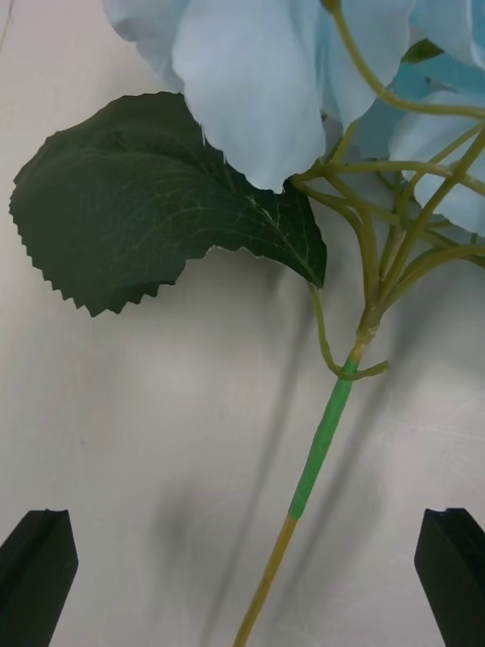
1. Camera-to-spot at (116, 317) range?
(a) 72 millimetres (b) 135 millimetres
b
2. How far is the spot at (143, 501) from the spot at (252, 485)?
(a) 60 millimetres (b) 38 millimetres
b
3. Between the spot at (261, 11) and the spot at (143, 501), which is further from where the shot was taken?
(a) the spot at (261, 11) (b) the spot at (143, 501)
b
